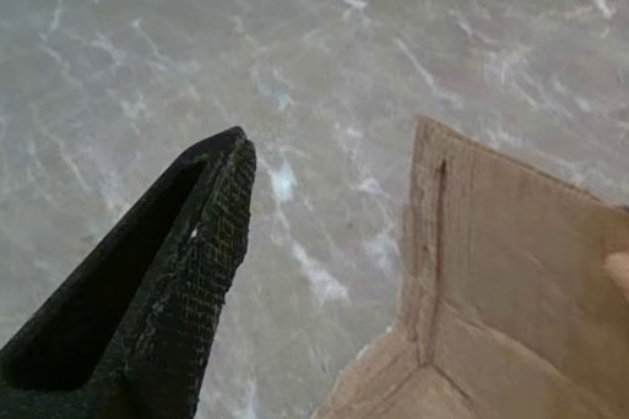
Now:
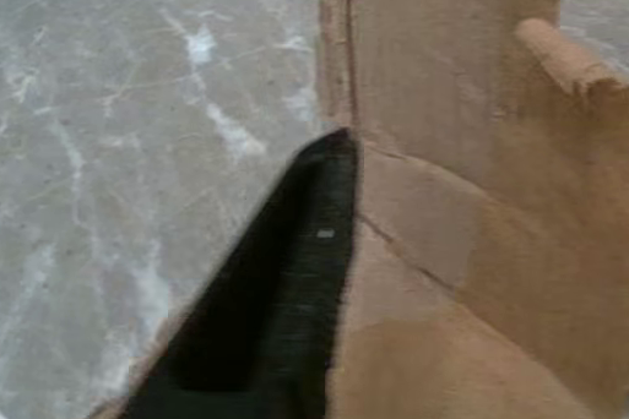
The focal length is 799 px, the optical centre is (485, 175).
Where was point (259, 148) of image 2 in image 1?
[341, 292]
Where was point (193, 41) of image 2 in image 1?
[276, 177]
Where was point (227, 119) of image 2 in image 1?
[311, 261]
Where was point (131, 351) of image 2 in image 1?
out of view
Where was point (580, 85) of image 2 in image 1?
out of view
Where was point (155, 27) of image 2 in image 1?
hidden
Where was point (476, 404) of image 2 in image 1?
out of view
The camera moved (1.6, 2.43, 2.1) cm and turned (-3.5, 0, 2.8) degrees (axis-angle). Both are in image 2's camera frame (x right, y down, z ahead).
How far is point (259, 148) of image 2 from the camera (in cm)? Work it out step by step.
In image 1: (341, 292)
Lens distortion: small
Without the rotation = (341, 292) rotated by (3.5, 0, -2.8) degrees = (347, 249)
Shift in y = 249 - 148 = 101 px
Pixels from centre = 249 - 175 = 74 px
Depth = (focal length · move down - pixels from centre · move ahead) / shift = (799 · 2.43 - 74 · 2.1) / 101 = (1941.57 - 155.4) / 101 = 1786.17 / 101 = 17.7 cm
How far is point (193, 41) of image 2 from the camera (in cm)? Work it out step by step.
In image 1: (276, 177)
Lens distortion: small
Without the rotation = (276, 177) rotated by (3.5, 0, -2.8) degrees = (275, 138)
Shift in y = 138 - 41 = 97 px
Pixels from centre = 138 - 175 = -37 px
Depth = (focal length · move down - pixels from centre · move ahead) / shift = (799 · 2.43 - (-37) · 2.1) / 97 = (1941.57 - (-77.7)) / 97 = 2019.27 / 97 = 20.8 cm
